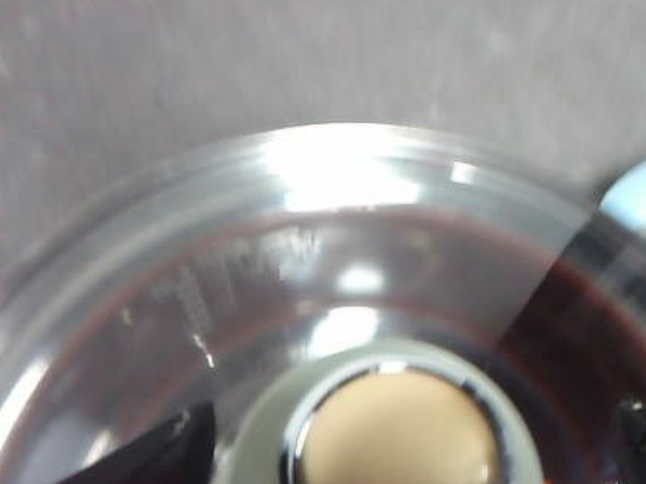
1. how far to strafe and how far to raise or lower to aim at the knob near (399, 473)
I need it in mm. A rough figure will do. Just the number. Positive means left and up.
(3, -10)
